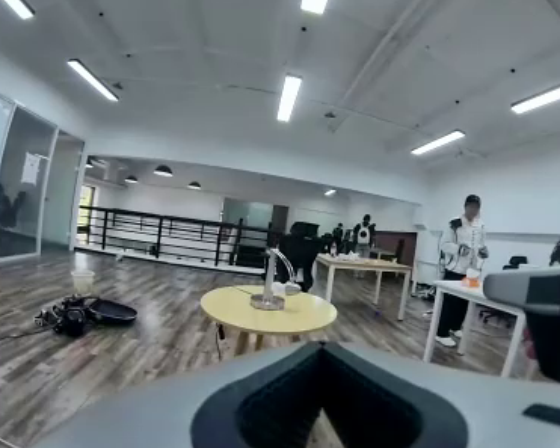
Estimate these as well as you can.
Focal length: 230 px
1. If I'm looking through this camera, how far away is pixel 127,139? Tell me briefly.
Depth: 448 centimetres.
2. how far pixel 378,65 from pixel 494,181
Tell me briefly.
~312 centimetres
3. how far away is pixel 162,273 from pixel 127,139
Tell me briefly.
The distance is about 302 centimetres.
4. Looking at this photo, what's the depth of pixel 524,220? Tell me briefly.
Roughly 253 centimetres.
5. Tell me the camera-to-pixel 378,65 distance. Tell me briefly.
267 centimetres from the camera.
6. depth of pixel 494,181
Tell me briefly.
That's 317 centimetres.
